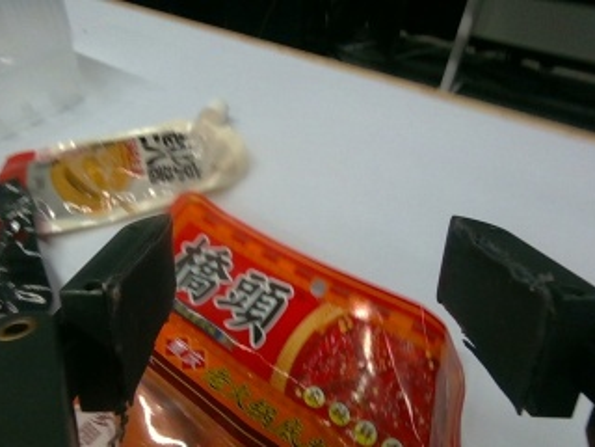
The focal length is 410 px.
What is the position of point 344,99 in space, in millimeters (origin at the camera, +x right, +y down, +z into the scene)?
(41, -109, 361)

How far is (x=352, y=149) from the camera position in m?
0.309

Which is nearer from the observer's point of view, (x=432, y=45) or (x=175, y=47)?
(x=175, y=47)

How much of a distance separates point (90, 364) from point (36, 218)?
0.649 feet

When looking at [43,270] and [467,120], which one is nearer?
[43,270]

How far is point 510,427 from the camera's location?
174mm

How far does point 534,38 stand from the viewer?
142.5 cm

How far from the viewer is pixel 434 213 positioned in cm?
26.3

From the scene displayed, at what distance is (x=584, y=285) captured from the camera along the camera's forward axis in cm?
7.0

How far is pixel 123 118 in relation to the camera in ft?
1.074

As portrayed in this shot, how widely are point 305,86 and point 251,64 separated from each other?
71 mm

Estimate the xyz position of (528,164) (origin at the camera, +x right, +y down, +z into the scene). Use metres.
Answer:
(0.167, -0.042, 0.304)

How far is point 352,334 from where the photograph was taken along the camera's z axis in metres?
0.176

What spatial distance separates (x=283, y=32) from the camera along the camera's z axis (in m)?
1.543

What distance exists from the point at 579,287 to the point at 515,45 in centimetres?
168.5

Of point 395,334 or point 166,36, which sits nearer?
point 395,334

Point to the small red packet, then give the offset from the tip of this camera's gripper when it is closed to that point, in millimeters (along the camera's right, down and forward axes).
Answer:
(311, 343), offset (6, 46, 64)

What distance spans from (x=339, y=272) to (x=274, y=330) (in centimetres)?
4.1
